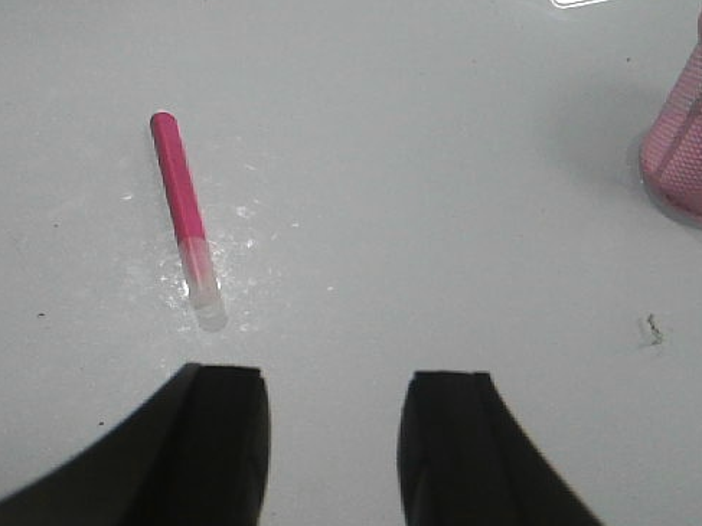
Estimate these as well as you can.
**Question:** Please identify which of the spot at pixel (310, 497) and the spot at pixel (606, 18) is nearest the camera. Reply in plain English.
**Answer:** That would be the spot at pixel (310, 497).

**Question:** How far is the spot at pixel (365, 163) from me, looking through this camera? Reply in plain English.
**Answer:** 41.6 centimetres or so.

**Question:** What is the depth value of the spot at pixel (362, 175)? Reply in plain English.
**Answer:** Close to 41.1 centimetres.

**Question:** Tell me how far it is between the spot at pixel (310, 497) and the spot at pixel (414, 284). Reply in plain English.
**Answer:** Around 12.1 centimetres, point to point.

**Question:** How far does the spot at pixel (297, 307) lie from the point of view of this shot? Reply in plain English.
**Answer:** The camera is 36.8 centimetres from the spot at pixel (297, 307).

**Question:** Distance of the spot at pixel (414, 284) from the lens? Reply in plain English.
**Answer:** That's 37.5 centimetres.

**Question:** Estimate the real-world distance between the spot at pixel (590, 261) and the spot at pixel (362, 175). Reply in plain English.
**Answer:** Roughly 13.5 centimetres.

